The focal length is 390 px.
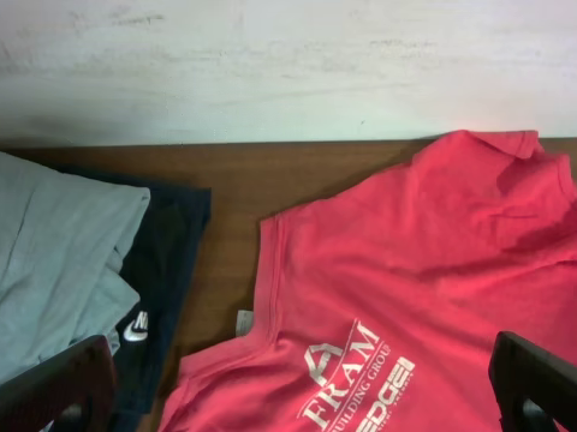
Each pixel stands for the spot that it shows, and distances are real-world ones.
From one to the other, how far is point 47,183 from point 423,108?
1.128ft

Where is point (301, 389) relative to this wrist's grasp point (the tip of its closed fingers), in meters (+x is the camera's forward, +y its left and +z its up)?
(0.253, -0.008, -0.122)

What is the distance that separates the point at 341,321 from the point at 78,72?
0.31 meters

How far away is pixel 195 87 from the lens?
34.3 cm

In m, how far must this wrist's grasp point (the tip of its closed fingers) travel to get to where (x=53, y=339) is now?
0.27

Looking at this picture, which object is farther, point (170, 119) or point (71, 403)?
point (170, 119)

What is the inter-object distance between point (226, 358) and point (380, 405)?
144 mm

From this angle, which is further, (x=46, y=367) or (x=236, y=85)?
(x=236, y=85)

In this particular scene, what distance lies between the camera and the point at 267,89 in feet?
1.14

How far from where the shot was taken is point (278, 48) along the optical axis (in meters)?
0.30

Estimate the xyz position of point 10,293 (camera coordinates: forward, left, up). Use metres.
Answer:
(0.297, 0.208, -0.058)

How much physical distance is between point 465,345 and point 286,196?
228mm

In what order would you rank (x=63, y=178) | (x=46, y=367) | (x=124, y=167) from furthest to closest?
(x=124, y=167)
(x=63, y=178)
(x=46, y=367)

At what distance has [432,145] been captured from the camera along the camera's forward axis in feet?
1.38

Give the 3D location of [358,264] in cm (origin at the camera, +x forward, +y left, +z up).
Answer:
(38.7, -7.0, -4.9)

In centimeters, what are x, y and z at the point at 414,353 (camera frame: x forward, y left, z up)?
(35.8, -11.7, -12.9)

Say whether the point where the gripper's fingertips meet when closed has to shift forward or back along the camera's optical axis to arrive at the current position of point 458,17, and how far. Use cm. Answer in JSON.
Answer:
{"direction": "forward", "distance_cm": 17.5}

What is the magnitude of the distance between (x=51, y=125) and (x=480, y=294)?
46.0cm

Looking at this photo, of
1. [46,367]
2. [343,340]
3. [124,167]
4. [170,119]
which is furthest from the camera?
[124,167]

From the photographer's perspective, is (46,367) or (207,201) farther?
(207,201)

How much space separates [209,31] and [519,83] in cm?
27.3

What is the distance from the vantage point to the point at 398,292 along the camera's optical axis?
377mm

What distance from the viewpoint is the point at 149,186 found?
37.6 cm

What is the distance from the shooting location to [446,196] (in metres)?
0.41

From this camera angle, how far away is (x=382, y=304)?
0.37 m

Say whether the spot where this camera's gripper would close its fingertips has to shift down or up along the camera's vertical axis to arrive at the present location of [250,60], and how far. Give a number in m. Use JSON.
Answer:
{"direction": "up", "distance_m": 0.158}

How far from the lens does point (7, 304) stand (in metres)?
0.29
